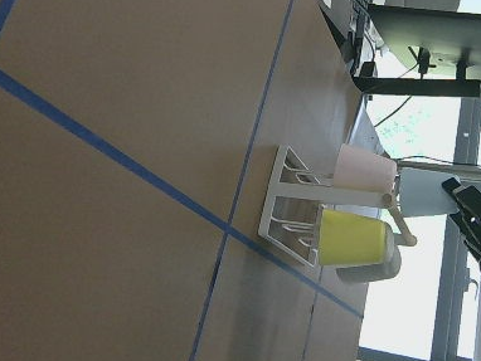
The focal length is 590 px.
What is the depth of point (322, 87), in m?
0.999
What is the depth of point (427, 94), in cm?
131.3
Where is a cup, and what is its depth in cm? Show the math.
Pixel: (362, 170)
Endpoints: (336, 165), (395, 174)
Span in pixels = √((395 - 336)² + (174 - 165)²) = 60 px
Physical span ≈ 8.4 cm
Distance = focal length × physical span / span in pixels = 590 × 8.4 / 60 = 82.6 cm
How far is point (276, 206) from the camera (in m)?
0.840
